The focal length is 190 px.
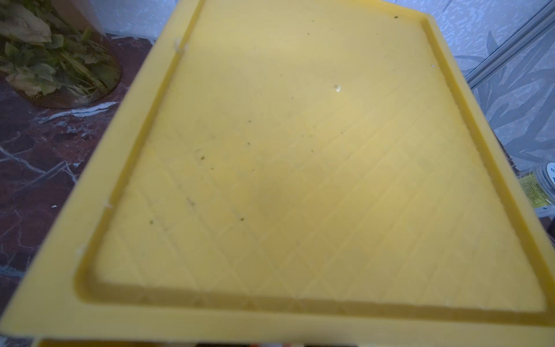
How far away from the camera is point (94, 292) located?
0.166 feet

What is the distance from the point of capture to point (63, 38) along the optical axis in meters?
0.25

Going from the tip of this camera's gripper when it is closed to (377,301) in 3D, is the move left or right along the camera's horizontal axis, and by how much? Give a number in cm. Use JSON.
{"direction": "right", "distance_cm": 3.2}

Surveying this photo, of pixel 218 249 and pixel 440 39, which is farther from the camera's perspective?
pixel 440 39

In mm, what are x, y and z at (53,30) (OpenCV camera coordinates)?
(-280, -168, 244)

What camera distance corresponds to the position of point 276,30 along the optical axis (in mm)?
114

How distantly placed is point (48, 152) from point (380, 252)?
416 millimetres

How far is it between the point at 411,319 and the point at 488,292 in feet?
0.12

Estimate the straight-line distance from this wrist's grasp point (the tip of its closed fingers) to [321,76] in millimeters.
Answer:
102

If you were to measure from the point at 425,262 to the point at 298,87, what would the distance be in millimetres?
86

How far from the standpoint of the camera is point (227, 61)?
95mm

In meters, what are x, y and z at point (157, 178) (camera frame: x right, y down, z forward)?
(-0.040, 0.002, 0.065)

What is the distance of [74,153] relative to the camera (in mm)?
280

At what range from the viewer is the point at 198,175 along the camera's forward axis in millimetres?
68

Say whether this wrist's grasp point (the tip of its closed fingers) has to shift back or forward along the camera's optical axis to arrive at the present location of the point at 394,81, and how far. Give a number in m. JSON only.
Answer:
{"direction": "forward", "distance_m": 0.021}

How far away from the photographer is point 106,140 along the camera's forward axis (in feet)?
0.21

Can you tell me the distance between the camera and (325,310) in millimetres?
57

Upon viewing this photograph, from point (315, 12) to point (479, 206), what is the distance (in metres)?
0.14

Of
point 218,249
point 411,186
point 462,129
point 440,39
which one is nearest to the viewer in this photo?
point 218,249

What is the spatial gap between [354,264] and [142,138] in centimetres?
8.4

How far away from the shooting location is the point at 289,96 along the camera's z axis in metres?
0.09

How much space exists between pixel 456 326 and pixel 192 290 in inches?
3.29

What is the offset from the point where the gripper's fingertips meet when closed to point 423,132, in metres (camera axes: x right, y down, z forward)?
(0.077, -0.070, 0.006)

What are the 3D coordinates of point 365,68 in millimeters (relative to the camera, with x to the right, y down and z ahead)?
(53, -58, 116)

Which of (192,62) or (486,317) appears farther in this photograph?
(192,62)

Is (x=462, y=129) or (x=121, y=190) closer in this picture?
(x=121, y=190)

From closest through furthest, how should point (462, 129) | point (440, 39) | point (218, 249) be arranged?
point (218, 249) < point (462, 129) < point (440, 39)
